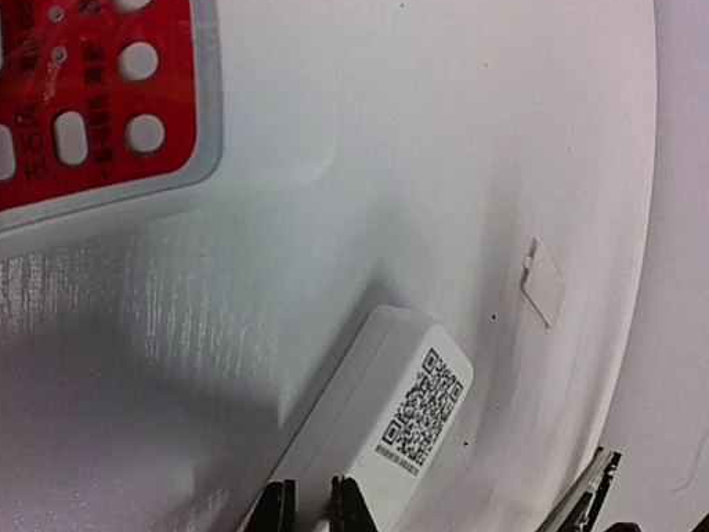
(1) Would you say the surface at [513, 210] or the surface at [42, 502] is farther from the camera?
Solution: the surface at [513, 210]
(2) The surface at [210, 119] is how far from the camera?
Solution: about 62 millimeters
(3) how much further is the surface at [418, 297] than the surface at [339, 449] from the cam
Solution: about 39 millimeters
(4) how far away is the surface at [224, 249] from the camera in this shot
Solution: about 86 millimeters
